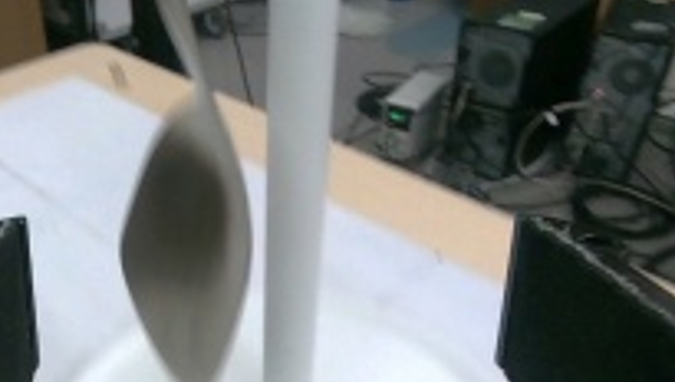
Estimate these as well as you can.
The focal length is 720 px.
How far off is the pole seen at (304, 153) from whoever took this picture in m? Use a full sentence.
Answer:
The camera is separated from the pole seen at (304, 153) by 0.21 m.
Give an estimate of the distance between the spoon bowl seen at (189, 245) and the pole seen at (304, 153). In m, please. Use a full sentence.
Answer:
The distance separating the spoon bowl seen at (189, 245) and the pole seen at (304, 153) is roughly 0.04 m.
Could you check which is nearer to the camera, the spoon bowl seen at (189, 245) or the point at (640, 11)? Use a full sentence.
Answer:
Of the spoon bowl seen at (189, 245) and the point at (640, 11), the lower depth value goes to the spoon bowl seen at (189, 245).
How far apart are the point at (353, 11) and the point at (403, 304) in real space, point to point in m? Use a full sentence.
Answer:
Measured in 3D, the distance from the point at (353, 11) to the point at (403, 304) is 2.57 m.
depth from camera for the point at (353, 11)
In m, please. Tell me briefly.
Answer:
The depth of the point at (353, 11) is 2.85 m.
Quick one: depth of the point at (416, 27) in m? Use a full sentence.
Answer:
The camera sees the point at (416, 27) at a depth of 2.73 m.
